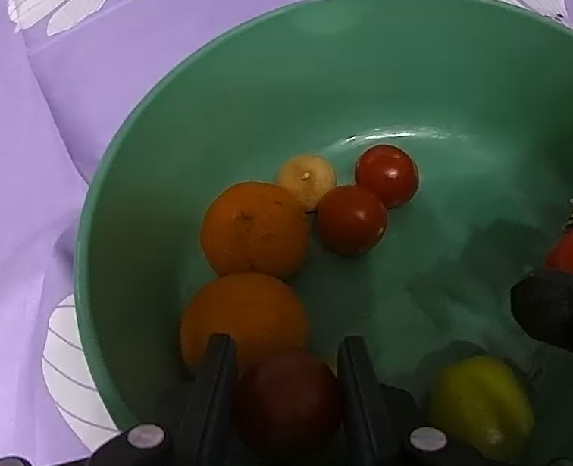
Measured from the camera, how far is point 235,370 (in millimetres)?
113

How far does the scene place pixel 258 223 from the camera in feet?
0.571

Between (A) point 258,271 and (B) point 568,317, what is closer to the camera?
(B) point 568,317

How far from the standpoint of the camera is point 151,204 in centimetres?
16.2

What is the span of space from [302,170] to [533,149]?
10.9 cm

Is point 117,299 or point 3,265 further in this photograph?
point 3,265

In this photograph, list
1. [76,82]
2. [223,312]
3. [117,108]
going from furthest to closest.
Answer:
[76,82]
[117,108]
[223,312]

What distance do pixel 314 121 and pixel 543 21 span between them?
4.38 inches

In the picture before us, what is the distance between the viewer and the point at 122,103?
0.266m

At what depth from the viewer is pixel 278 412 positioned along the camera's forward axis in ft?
0.333

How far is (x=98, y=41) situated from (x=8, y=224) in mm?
172

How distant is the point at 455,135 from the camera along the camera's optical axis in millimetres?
210

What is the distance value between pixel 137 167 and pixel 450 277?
13.1 cm

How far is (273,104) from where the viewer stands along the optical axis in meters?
0.195

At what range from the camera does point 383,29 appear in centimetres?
18.6

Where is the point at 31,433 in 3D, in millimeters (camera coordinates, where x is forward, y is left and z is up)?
(157, 105, -82)

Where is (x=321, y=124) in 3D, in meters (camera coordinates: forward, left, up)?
(0.209, -0.016, 0.050)

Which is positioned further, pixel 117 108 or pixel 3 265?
pixel 117 108

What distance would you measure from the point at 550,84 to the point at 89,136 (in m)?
0.240

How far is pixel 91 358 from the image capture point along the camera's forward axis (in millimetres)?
108

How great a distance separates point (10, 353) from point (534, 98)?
0.252m

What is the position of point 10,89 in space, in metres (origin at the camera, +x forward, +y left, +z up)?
(0.301, 0.212, 0.111)

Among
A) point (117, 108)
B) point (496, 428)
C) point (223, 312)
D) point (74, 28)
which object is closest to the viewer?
point (496, 428)
